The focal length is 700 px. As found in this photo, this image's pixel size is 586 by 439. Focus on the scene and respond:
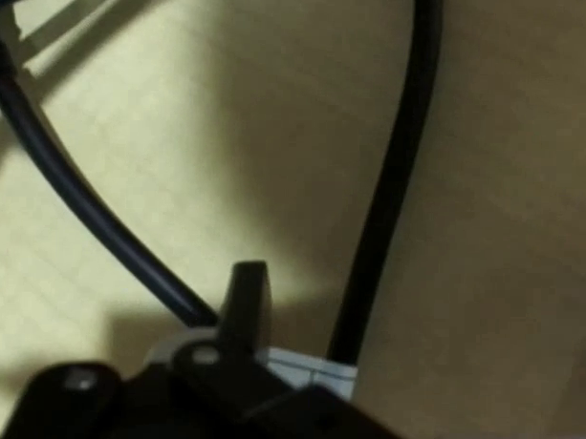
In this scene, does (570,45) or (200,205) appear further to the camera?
(200,205)

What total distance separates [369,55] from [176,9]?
0.059 meters

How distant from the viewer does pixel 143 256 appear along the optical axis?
18.5 cm

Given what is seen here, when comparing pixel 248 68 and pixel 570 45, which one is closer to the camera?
pixel 570 45

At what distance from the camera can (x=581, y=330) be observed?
0.163 m

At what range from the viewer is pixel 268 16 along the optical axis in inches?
7.71

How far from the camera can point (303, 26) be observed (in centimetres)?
19.3

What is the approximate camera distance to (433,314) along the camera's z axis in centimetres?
17.3

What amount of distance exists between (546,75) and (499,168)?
26mm

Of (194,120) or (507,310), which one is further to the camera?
(194,120)

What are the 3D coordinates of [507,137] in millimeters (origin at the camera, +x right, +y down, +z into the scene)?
(54, -21, 174)

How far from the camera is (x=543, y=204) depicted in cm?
16.9

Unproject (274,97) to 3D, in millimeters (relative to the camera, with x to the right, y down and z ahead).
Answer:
(-5, -33, 193)

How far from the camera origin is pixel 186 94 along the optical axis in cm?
20.0

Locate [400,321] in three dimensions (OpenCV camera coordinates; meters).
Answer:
(0.027, 0.026, 0.175)

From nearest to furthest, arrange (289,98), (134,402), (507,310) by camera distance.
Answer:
(134,402), (507,310), (289,98)

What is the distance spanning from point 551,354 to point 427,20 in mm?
89

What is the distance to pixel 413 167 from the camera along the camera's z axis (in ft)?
0.588

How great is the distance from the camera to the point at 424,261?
0.176 m

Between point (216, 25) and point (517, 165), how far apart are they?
0.302ft

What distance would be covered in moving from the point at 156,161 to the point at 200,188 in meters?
0.016

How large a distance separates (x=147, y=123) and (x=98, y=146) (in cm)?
1.6

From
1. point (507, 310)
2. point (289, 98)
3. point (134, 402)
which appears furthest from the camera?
point (289, 98)
